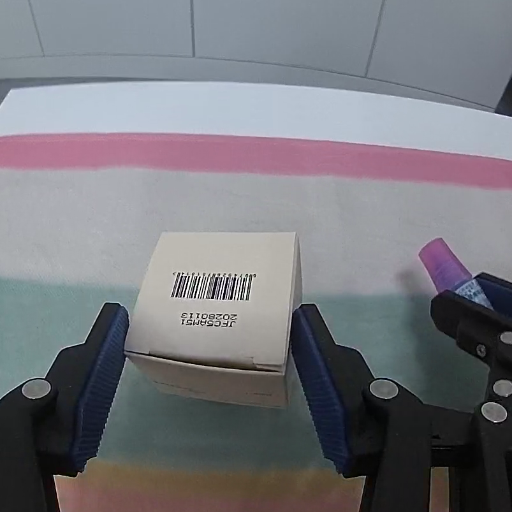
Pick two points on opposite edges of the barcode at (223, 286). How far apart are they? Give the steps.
Physical span ≈ 2.5 cm
Endpoints: (173, 286), (251, 287)
Apparent span = √((251 - 173)² + (287 - 286)²) = 78 px
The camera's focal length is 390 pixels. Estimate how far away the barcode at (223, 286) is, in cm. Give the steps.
Distance from the camera = focal length · physical span / apparent span = 390 · 2.5 / 78 = 12.5 cm
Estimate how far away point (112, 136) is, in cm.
25.8
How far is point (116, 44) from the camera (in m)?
0.998
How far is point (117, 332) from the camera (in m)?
0.104
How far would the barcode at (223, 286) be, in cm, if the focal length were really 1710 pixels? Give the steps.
Distance from the camera = focal length · physical span / apparent span = 1710 · 2.5 / 78 = 54.8 cm
